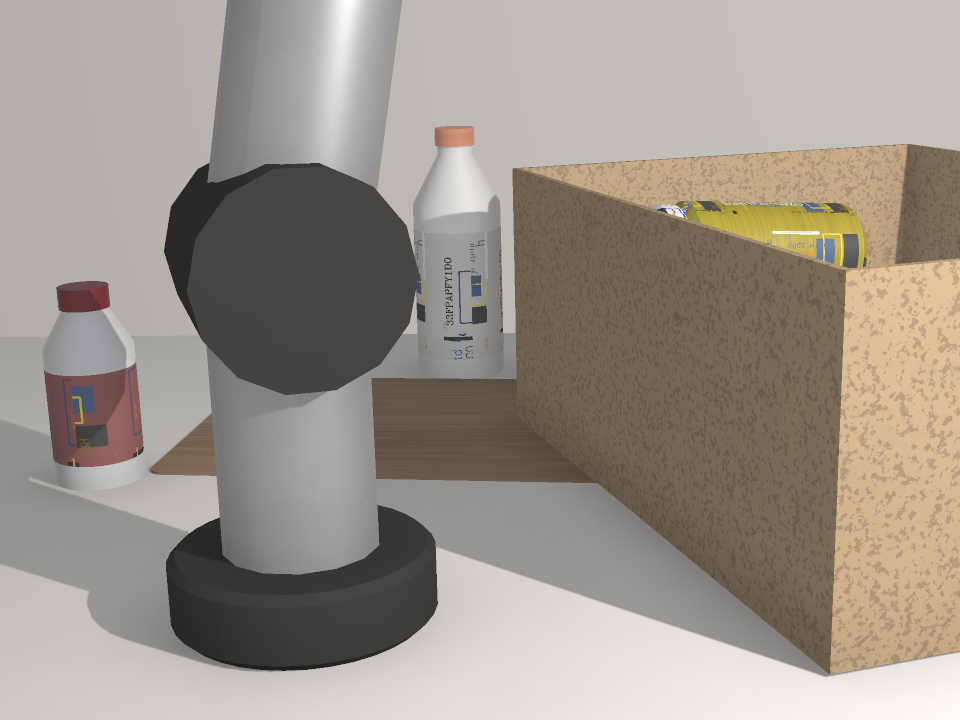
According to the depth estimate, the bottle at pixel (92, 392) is 3 feet from the camera.
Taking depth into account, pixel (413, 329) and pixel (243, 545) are 10 feet apart.
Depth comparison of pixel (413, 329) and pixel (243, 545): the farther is pixel (413, 329).
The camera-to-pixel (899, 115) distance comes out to 10 feet.
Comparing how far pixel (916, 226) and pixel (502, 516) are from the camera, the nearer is pixel (502, 516).
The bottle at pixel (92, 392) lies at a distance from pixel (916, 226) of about 2 feet.
